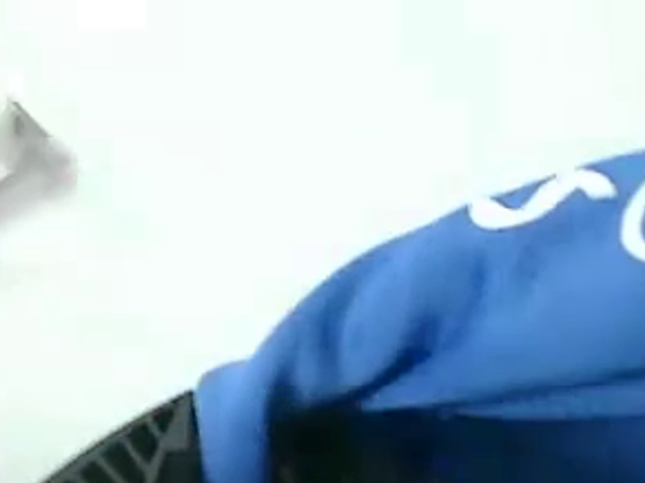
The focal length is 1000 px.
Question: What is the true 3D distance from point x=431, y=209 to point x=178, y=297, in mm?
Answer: roughly 148 mm

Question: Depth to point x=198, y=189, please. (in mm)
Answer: 464 mm or so.

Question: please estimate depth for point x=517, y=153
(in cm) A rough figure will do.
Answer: 42 cm from the camera.

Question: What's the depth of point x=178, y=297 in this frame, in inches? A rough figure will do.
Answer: I'd say 20 in.

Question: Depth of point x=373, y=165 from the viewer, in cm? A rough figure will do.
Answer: Point x=373, y=165 sits about 44 cm away.

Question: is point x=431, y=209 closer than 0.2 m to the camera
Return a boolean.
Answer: false

